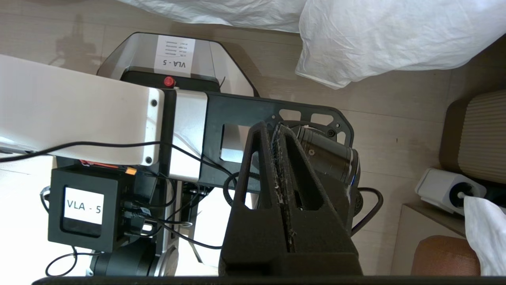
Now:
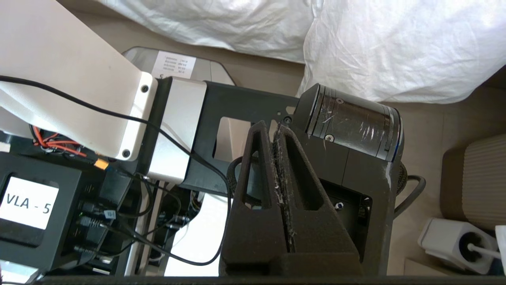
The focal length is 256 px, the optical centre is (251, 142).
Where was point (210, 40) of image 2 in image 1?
[206, 18]
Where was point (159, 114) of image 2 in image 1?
[170, 124]
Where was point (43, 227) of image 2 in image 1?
[99, 223]
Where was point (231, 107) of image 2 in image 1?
[231, 114]
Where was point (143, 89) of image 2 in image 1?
[152, 103]
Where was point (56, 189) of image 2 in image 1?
[102, 195]
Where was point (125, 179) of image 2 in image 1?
[152, 178]
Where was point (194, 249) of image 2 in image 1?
[215, 213]
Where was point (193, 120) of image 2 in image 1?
[199, 129]
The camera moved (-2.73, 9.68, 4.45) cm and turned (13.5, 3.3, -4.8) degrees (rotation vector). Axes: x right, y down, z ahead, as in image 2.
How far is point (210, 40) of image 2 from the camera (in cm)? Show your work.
Match in image 1: (206, 18)
Lens distortion: small
Corrected for the turn = (206, 18) rotated by (-13.5, -3.3, 4.8) degrees = (202, 81)
Parallax in y = 81 - 40 = 41 px
Pixels from centre = 81 - 142 = -61 px
Depth = (focal length * move down - pixels from centre * move ahead) / parallax = (256 * 9.68 - (-61) * 4.45) / 41 = (2478.08 - (-271.45)) / 41 = 2749.53 / 41 = 67.1 cm
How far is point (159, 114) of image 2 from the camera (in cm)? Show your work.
Match in image 1: (170, 124)
Lens distortion: small
Corrected for the turn = (170, 124) rotated by (-13.5, -3.3, 4.8) degrees = (152, 177)
Parallax in y = 177 - 114 = 63 px
Pixels from centre = 177 - 142 = 35 px
Depth = (focal length * move down - pixels from centre * move ahead) / parallax = (256 * 9.68 - 35 * 4.45) / 63 = (2478.08 - 155.75) / 63 = 2322.33 / 63 = 36.9 cm
